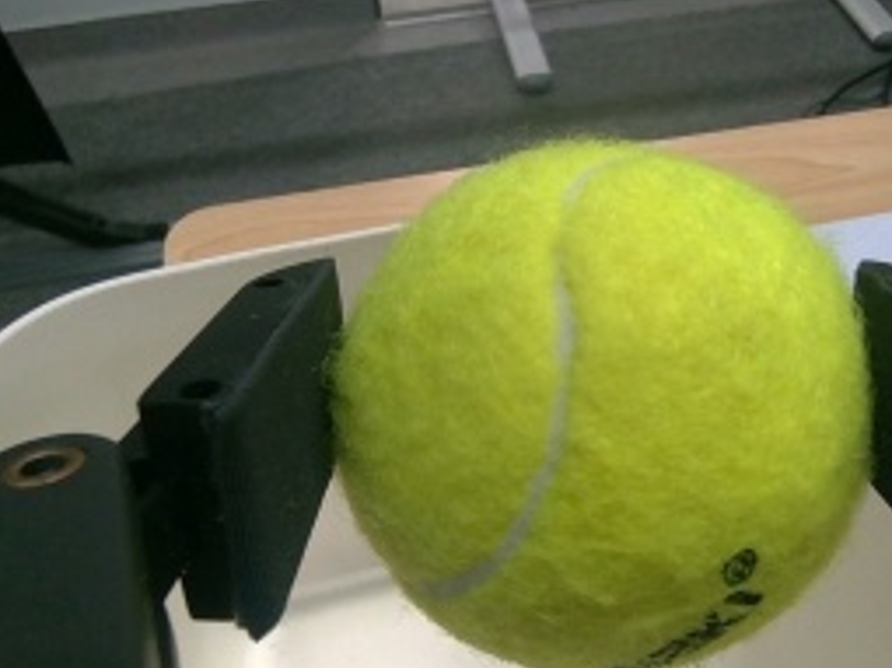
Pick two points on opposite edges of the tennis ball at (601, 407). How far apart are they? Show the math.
Actual span ≈ 6.8 cm
Edge pixels: (334, 407), (869, 407)
Apparent span = 869 − 334 = 535 px
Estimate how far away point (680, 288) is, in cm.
8.2
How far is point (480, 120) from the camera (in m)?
1.471
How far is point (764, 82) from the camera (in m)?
1.581
